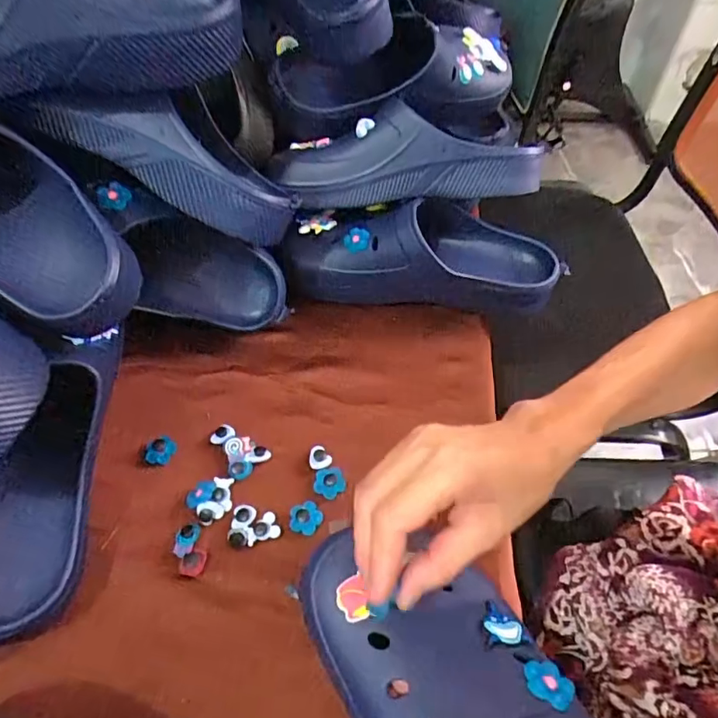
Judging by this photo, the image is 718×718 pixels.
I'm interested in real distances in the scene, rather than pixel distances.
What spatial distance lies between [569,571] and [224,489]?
29.0cm

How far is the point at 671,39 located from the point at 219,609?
2351 millimetres

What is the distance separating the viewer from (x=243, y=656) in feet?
1.111

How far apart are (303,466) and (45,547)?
189 millimetres

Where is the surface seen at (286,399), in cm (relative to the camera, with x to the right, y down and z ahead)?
(-6.6, 3.7, 46.2)

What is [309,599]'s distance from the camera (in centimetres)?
30.7

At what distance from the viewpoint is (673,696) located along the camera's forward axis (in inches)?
12.85

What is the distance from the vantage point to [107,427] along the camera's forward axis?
444 mm

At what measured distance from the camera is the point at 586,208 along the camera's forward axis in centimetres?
93.5

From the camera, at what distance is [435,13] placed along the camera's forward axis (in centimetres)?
61.4

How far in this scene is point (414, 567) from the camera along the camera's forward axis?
0.256 meters

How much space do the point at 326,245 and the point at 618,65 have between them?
1.852 metres

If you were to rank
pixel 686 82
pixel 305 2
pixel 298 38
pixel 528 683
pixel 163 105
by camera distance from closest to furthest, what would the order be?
1. pixel 528 683
2. pixel 163 105
3. pixel 305 2
4. pixel 298 38
5. pixel 686 82

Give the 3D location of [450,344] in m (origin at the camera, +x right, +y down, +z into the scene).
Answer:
(0.087, -0.014, 0.482)

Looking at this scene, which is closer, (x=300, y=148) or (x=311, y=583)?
(x=311, y=583)

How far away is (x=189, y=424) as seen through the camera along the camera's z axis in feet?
1.477

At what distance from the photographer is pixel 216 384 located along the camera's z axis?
1.555 feet

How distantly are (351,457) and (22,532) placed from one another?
0.240 meters

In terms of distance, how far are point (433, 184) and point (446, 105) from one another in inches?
5.03

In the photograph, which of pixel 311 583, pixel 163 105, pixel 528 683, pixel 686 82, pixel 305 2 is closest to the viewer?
pixel 528 683

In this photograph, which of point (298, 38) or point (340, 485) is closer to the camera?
point (340, 485)

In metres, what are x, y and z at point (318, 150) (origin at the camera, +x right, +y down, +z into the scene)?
(-0.038, -0.196, 0.479)
